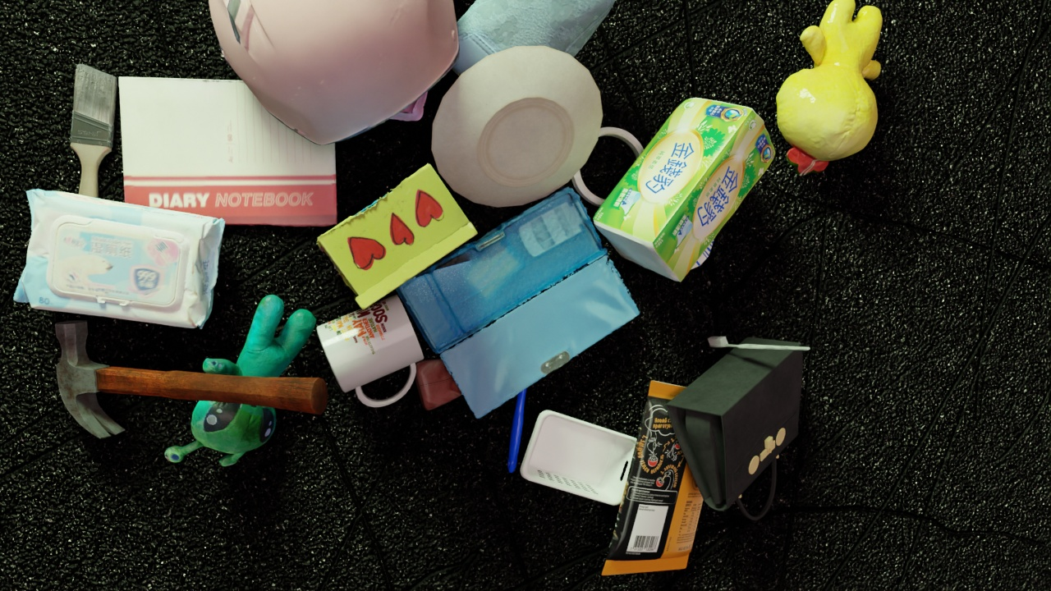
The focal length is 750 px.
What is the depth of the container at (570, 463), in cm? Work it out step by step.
Edges: (528, 443), (628, 472)
Real size across the line of sight ≈ 12.0 cm
Size in the image = √((628 − 528)² + (472 − 443)²) = 104 px
Distance from the camera = focal length × real size / size in the image = 750 × 12.0 / 104 = 86.5 cm
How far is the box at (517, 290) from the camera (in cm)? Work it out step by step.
Edges: (426, 344), (599, 235)
Real size across the line of sight ≈ 22.9 cm
Size in the image = √((599 − 426)² + (344 − 235)²) = 204 px
Distance from the camera = focal length × real size / size in the image = 750 × 22.9 / 204 = 84.2 cm
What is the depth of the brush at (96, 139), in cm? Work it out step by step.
Edges: (96, 69), (87, 195)
Real size across the line of sight ≈ 12.6 cm
Size in the image = √((96 − 87)² + (195 − 69)²) = 126 px
Distance from the camera = focal length × real size / size in the image = 750 × 12.6 / 126 = 75.0 cm
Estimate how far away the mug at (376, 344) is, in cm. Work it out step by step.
Edges: (354, 311), (392, 404)
Real size across the line of sight ≈ 10.6 cm
Size in the image = √((392 − 354)² + (404 − 311)²) = 100 px
Distance from the camera = focal length × real size / size in the image = 750 × 10.6 / 100 = 79.5 cm
